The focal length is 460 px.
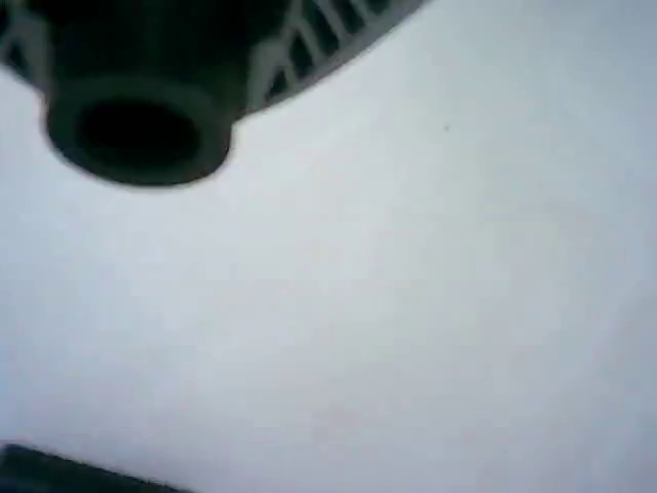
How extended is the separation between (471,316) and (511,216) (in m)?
0.056

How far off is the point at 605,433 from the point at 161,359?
0.254 m

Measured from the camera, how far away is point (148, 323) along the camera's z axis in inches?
9.38

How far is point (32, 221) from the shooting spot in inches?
8.68

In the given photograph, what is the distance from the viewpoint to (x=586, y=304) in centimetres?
24.4

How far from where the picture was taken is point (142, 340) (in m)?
0.241

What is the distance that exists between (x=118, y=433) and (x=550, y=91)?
283mm

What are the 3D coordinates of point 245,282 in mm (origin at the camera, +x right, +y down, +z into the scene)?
(-47, 18, 233)

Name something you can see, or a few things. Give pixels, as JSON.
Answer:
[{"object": "dark sleeve", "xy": [138, 134]}]

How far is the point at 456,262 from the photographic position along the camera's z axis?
0.767ft

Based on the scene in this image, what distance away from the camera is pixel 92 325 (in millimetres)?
237

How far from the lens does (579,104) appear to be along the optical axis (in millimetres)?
212

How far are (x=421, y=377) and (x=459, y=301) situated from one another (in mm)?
48

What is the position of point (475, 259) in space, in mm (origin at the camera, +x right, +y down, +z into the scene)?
(69, 6, 234)

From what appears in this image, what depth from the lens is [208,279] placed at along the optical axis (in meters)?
0.232
